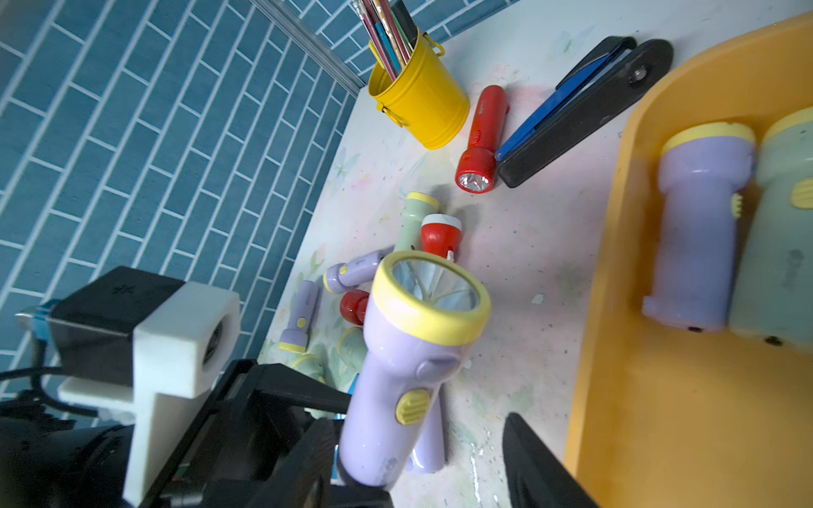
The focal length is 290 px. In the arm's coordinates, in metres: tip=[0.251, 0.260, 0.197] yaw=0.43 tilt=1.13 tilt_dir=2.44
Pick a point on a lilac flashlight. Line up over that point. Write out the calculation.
Lilac flashlight: pixel (699, 229)
Going straight down, the gripper lands at: (578, 428)
Error right in the picture ~ 0.107 m
Error up in the picture ~ 0.103 m
Picture right, in the arm's axes = (cos(yaw), sin(yaw)) = (cos(0.43), sin(0.43)) = (0.909, 0.417)
Picture up, in the arm's axes = (-sin(yaw), cos(yaw)) = (-0.417, 0.909)
Move = error right * picture right + error up * picture up = 0.107 * (0.909, 0.417) + 0.103 * (-0.417, 0.909) = (0.054, 0.138) m
Target = tip + move = (0.251, 0.260) + (0.054, 0.138) = (0.305, 0.398) m
Length of the move = sqrt(0.054**2 + 0.138**2) = 0.148 m
Lined up before the move (within 0.02 m)? 0.148 >= 0.02, so no
